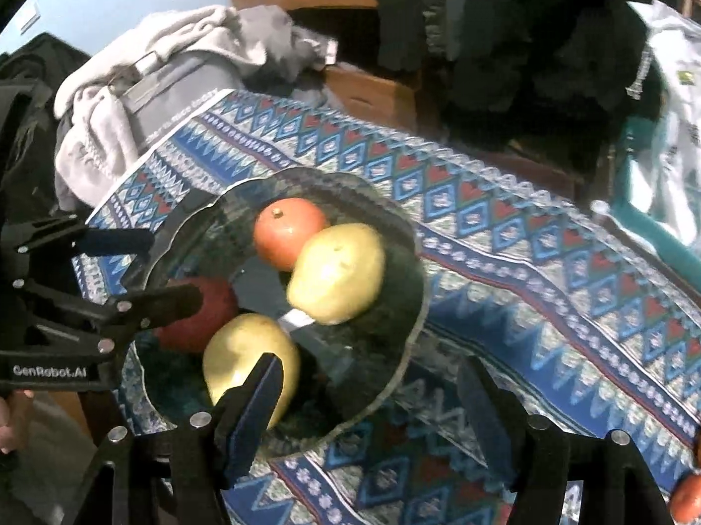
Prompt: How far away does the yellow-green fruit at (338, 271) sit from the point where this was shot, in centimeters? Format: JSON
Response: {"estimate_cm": 19.6}

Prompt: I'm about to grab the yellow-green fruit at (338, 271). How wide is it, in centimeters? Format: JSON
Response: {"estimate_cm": 6.0}

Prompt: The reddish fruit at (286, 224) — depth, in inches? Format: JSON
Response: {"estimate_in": 9.1}

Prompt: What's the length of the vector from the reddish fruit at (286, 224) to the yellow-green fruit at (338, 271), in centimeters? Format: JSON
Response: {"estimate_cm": 6.9}

